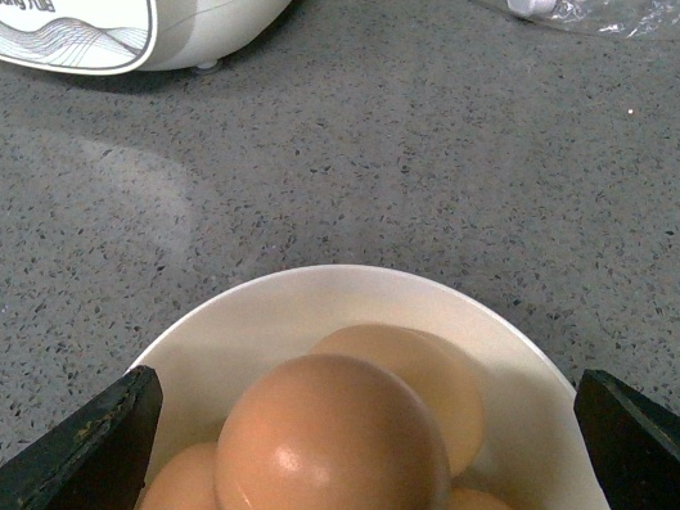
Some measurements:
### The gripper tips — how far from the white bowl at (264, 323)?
About 1.9 inches.

